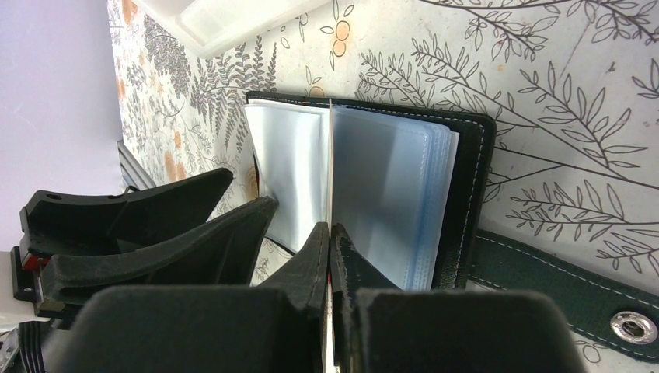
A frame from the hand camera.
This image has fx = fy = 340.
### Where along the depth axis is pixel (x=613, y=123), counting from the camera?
9.2 centimeters

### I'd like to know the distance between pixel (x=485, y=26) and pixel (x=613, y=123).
4.9 centimeters

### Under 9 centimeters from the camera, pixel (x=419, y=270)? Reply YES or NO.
NO

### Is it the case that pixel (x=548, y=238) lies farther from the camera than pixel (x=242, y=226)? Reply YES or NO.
NO

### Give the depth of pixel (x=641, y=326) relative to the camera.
9.5 centimeters

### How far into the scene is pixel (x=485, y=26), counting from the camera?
11.2 centimeters

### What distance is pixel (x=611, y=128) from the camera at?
9.2 centimeters

